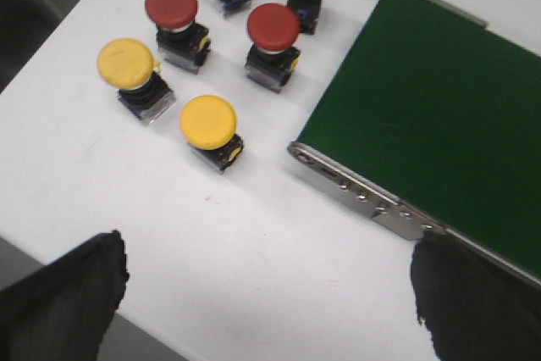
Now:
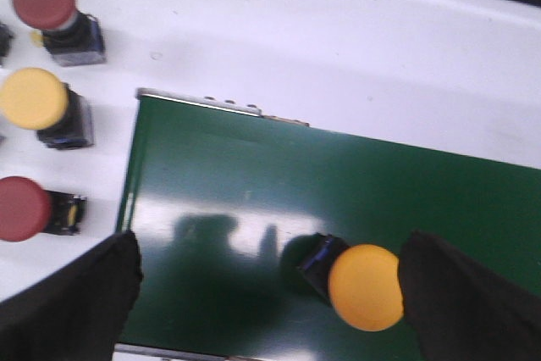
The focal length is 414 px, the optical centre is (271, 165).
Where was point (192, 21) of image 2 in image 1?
out of view
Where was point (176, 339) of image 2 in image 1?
[362, 169]
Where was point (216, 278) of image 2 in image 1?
[408, 137]
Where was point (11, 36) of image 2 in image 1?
out of view
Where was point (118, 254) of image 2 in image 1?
on the gripper
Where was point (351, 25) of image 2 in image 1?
out of view
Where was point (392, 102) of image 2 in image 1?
out of view
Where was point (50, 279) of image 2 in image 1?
on the gripper
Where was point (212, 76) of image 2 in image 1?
hidden
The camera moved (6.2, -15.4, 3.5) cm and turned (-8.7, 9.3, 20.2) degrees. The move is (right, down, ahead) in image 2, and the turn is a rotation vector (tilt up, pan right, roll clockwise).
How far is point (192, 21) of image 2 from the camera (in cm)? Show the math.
Same point in image 1: out of view, so can't triangulate
Estimated depth: about 34.2 cm
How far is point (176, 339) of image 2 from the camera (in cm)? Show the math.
Same point in image 1: (362, 169)
Lens distortion: small
Without the rotation = (362, 169) rotated by (8.7, -9.3, -20.2) degrees = (280, 88)
Disparity in y = 88 - 339 = -251 px
Pixels from centre = 88 - 165 = -77 px
Depth = (focal length * move down - pixels from centre * move ahead) / disparity = (414 * (-15.4) - (-77) * 3.5) / (-251) = (-6375.6 - (-269.5)) / (-251) = -6106.1 / (-251) = 24.3 cm
